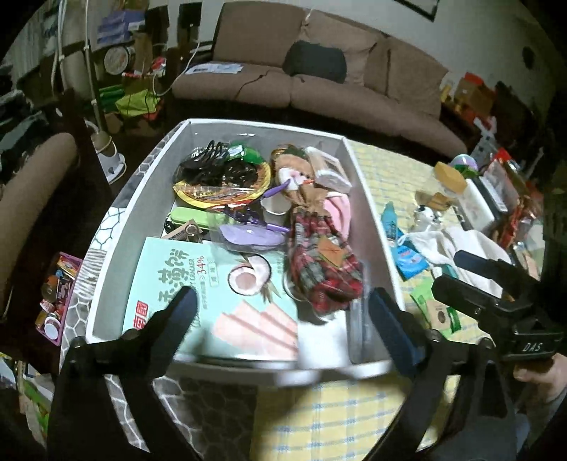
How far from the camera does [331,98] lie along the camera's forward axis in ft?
3.021

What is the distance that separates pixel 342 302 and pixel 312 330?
0.238 ft

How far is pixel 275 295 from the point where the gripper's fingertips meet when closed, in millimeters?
118

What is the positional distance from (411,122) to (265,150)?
42.99 inches

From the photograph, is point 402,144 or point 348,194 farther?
point 402,144

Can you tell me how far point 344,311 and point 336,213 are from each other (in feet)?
0.490

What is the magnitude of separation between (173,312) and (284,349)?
0.159 meters

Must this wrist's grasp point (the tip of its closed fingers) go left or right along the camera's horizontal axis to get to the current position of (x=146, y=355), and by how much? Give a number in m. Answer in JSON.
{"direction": "left", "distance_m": 0.051}

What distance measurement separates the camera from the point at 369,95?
108.0 cm

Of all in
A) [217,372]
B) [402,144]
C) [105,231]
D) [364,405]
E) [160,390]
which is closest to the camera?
[217,372]

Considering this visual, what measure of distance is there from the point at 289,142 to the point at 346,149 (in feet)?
0.357

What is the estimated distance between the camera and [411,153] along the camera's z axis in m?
1.096

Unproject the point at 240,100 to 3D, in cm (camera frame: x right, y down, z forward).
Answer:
(-19.9, -61.3, 90.1)

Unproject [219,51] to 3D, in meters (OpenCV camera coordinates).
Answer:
(-0.439, -1.247, 1.112)

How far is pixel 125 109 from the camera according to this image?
922 mm

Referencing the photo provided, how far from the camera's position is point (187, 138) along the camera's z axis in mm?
353

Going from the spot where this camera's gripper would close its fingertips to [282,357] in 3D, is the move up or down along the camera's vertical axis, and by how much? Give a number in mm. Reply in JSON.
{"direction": "down", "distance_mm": 98}

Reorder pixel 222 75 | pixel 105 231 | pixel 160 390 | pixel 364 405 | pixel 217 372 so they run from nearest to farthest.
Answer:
pixel 217 372
pixel 160 390
pixel 364 405
pixel 105 231
pixel 222 75

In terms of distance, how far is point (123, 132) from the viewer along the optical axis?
1114 mm

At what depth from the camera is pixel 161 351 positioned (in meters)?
0.068

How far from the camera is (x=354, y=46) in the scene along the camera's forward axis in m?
1.008

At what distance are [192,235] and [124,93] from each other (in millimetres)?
1414

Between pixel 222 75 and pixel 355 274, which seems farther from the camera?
pixel 222 75

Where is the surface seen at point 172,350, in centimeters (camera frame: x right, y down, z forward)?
(-4.8, 5.3, 7.6)

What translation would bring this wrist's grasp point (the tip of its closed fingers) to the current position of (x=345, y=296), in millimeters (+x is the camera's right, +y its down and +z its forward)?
(64, 34, 78)

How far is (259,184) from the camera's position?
1.109 ft

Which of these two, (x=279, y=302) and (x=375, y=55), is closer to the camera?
(x=279, y=302)
